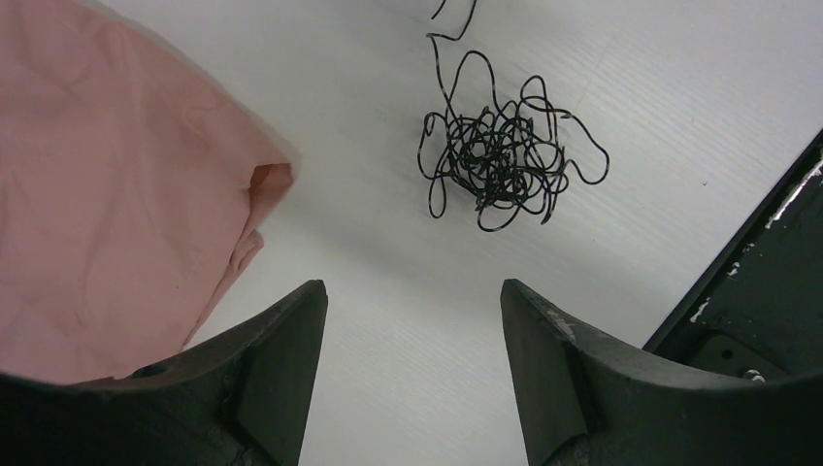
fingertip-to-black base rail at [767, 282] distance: 23.2 centimetres
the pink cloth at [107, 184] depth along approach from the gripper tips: 11.8 centimetres
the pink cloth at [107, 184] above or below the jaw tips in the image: above
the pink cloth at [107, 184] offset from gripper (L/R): 19.9 centimetres to the left
